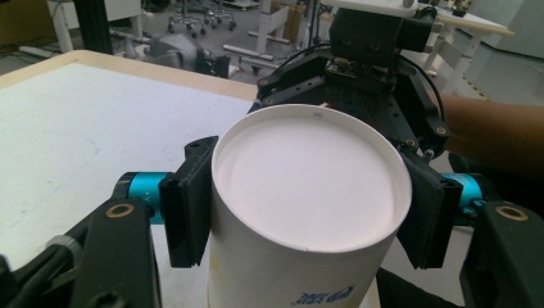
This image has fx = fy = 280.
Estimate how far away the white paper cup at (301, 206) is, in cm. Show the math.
True size ≈ 5.6 cm
Edges: (212, 206), (408, 206)
Apparent size = 408 - 212 = 196 px
Distance = focal length · true size / apparent size = 280 · 5.6 / 196 = 8.0 cm
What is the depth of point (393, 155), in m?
0.09
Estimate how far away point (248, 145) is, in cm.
9.4
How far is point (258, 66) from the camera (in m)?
2.34
